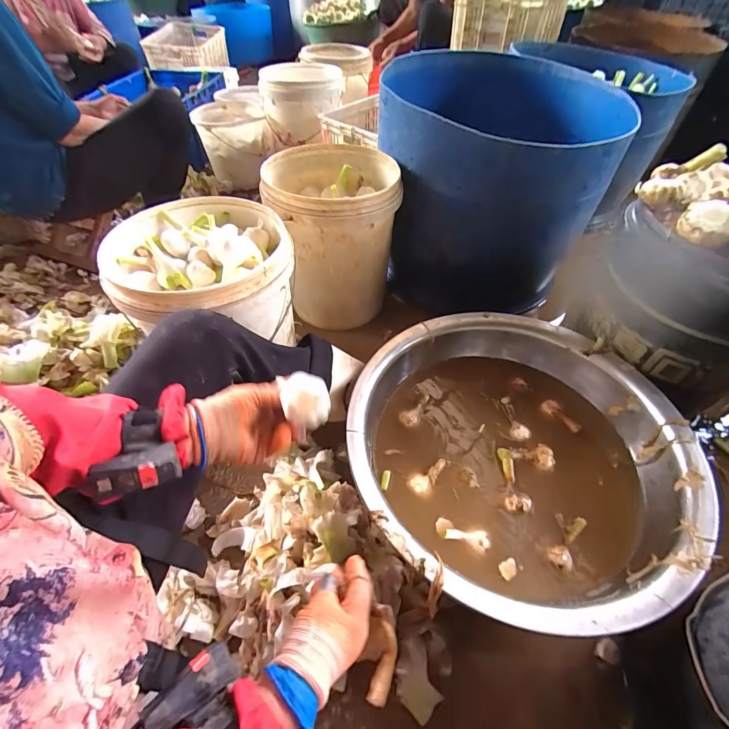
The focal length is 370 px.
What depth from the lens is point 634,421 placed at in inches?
27.18

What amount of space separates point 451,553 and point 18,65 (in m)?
1.34

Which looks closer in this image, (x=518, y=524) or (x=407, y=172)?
(x=518, y=524)

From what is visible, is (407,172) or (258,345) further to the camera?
(407,172)

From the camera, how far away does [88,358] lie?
2.700 feet

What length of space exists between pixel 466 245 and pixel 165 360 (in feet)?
2.66

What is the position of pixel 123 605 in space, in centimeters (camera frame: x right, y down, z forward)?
(-20.1, 20.1, 31.1)

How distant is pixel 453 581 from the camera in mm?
482

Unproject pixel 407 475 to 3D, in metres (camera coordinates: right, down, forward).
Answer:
(0.078, 0.199, 0.668)

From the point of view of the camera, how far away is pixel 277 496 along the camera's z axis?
2.232 feet

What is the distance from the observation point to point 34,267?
1175mm

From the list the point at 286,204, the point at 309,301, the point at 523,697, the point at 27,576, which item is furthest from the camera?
the point at 309,301

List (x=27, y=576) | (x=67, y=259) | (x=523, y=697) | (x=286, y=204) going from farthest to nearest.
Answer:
(x=67, y=259)
(x=286, y=204)
(x=523, y=697)
(x=27, y=576)

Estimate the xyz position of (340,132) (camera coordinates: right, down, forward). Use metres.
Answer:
(-0.084, -0.818, 1.314)

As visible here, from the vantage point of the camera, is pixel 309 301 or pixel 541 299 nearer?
pixel 309 301

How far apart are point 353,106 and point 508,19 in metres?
0.73

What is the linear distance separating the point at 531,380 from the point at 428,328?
0.25 meters

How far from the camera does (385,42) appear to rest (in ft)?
7.44

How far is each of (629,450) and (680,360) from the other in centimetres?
18.8

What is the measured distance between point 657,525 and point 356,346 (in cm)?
75.1

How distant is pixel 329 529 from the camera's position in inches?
23.93

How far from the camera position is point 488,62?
1101mm

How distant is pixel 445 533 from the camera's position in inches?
23.74
